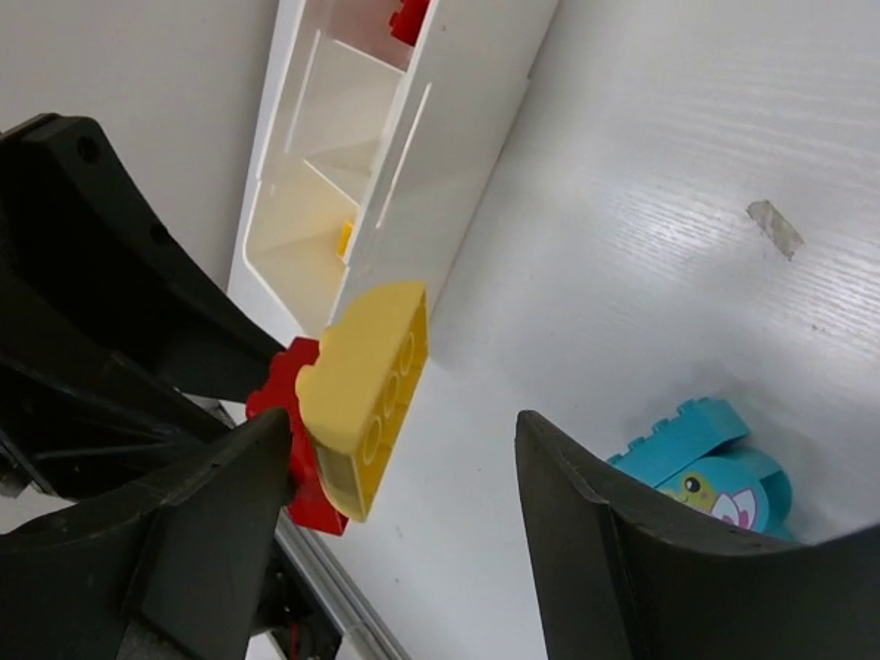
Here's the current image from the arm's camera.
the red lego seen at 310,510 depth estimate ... 7.3 in
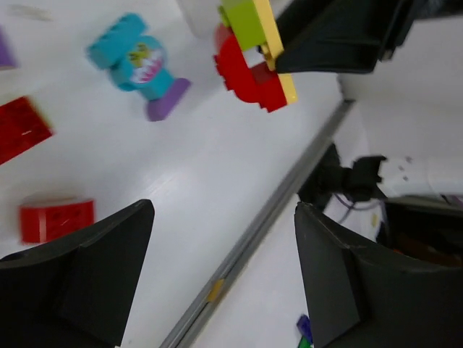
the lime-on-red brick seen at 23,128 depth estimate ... 7.6 in
